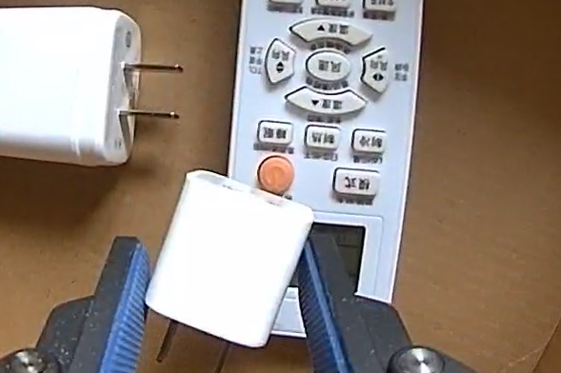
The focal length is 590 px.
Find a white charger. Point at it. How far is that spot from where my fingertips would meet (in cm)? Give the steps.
Where the fingertips would meet: at (229, 264), depth ≈ 12.9 cm
White charger: at (42, 80), depth ≈ 15.0 cm
Forward = object depth - fingertip depth = 15.0 - 12.9 = 2.1 cm
Right of the fingertips ≈ -4.9 cm
Down from the fingertips ≈ -4.2 cm
Total distance = √(forward² + right² + down²) = √(2.1² + (-4.9)² + (-4.2)²) = 6.8 cm
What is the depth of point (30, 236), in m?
0.17
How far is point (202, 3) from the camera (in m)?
0.17
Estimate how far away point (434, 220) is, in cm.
15.8
